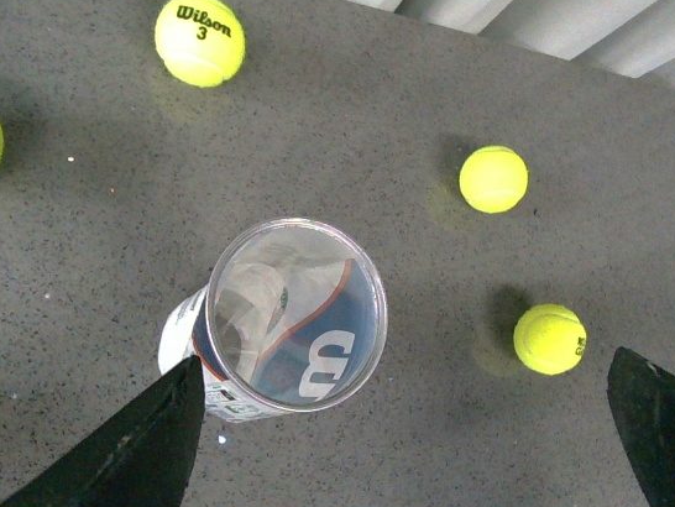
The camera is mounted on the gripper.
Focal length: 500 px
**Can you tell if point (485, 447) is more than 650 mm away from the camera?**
no

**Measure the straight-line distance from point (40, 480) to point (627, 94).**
roughly 820 mm

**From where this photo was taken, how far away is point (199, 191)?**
roughly 406 mm

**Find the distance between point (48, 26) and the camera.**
roughly 391 mm

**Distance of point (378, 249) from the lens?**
roughly 459 mm

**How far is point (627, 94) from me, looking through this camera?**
roughly 696 mm

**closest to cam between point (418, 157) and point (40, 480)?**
point (40, 480)

